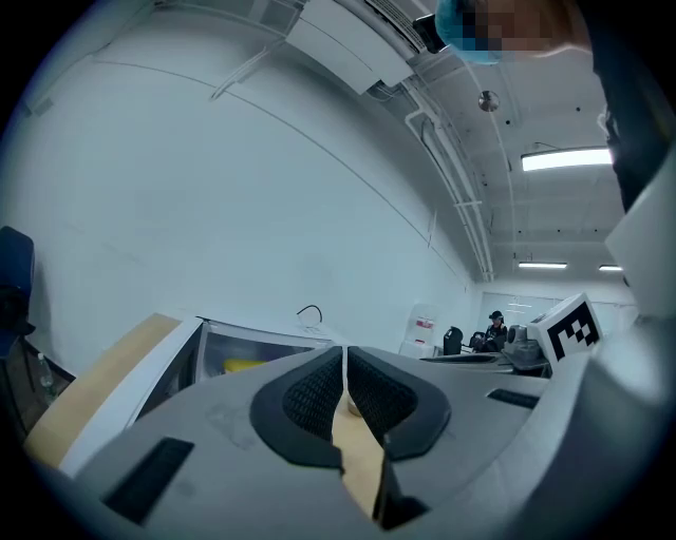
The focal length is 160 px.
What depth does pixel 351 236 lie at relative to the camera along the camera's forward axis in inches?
43.37

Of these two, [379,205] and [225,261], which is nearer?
[225,261]

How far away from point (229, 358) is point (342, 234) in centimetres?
90.7

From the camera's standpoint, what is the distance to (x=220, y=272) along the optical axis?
2.085ft

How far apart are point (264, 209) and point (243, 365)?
0.708 metres

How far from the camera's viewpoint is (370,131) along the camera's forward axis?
1.216 meters

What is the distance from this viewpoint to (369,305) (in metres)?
1.219

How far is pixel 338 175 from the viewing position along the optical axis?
3.385 ft

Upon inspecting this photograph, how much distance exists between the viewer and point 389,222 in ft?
4.467

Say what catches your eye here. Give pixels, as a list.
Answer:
- corn (245,365)

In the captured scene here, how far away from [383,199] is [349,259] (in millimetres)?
681

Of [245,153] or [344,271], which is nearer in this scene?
[245,153]

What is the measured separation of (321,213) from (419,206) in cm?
131.7

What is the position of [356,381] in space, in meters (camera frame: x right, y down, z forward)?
(0.010, 0.068, 0.084)

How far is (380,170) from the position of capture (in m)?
1.292

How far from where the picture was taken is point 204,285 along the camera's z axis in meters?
0.592

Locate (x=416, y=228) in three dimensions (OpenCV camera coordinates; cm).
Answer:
(84.3, -45.2, 163.4)
